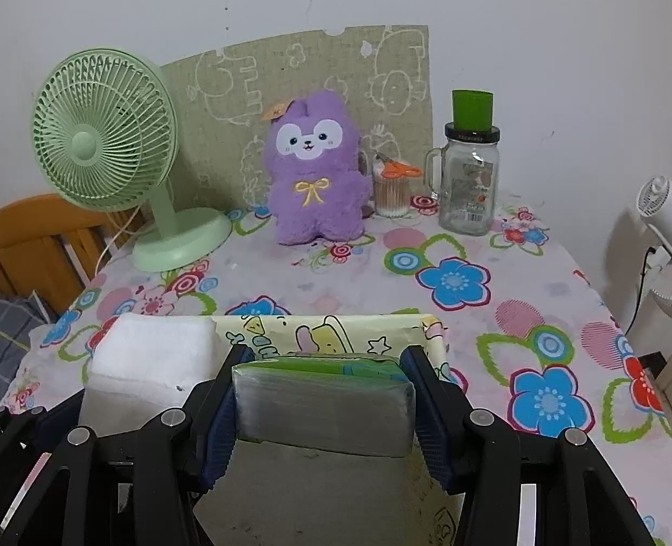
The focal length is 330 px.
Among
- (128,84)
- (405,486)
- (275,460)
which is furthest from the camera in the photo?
(128,84)

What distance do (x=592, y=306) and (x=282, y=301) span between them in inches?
13.64

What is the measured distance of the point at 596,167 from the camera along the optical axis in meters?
0.473

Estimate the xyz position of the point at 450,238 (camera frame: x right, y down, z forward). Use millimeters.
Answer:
(152, -46, 423)

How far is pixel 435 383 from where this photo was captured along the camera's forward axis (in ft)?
0.299

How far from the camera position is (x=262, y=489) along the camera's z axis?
18.1 centimetres

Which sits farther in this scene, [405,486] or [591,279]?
[591,279]

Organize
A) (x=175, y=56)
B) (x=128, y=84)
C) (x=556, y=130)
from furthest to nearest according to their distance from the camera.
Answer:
1. (x=556, y=130)
2. (x=175, y=56)
3. (x=128, y=84)

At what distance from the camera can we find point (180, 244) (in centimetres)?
44.9

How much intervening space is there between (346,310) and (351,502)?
19.5 centimetres

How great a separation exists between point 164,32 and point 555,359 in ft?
2.246

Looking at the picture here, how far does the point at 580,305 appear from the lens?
290 mm

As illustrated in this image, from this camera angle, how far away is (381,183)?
457 millimetres

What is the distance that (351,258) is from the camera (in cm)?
41.0

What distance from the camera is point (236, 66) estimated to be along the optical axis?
0.433 metres

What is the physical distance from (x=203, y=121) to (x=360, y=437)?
0.550 metres

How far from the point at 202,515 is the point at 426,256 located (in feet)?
1.156

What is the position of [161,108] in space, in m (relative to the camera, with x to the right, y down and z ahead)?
(-0.191, -0.181, 0.298)

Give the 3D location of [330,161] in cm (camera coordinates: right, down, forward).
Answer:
(-0.6, -14.4, 41.3)

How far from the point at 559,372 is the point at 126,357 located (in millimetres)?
310

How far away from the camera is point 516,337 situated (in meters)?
0.275

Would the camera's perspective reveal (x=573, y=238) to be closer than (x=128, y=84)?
No
